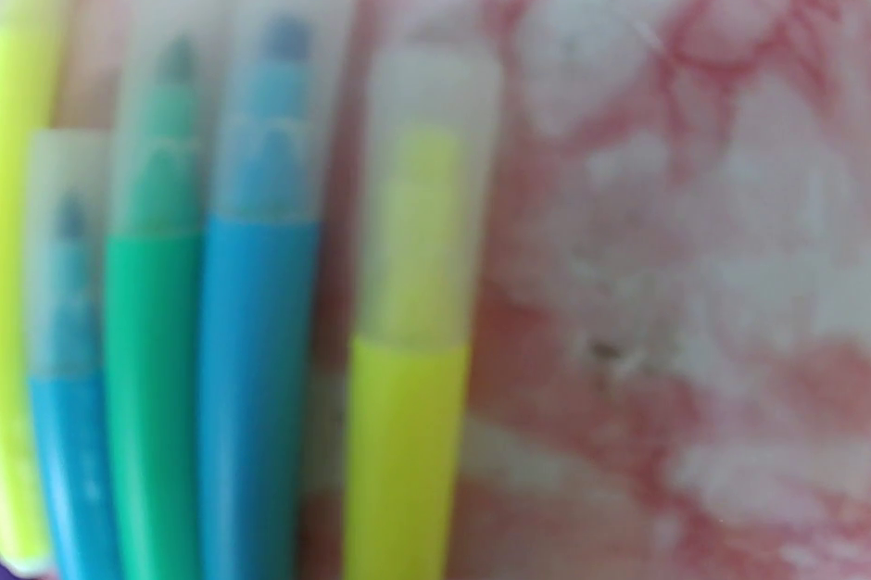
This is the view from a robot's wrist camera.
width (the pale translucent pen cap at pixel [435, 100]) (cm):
1.6
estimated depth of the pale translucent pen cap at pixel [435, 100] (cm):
7.5
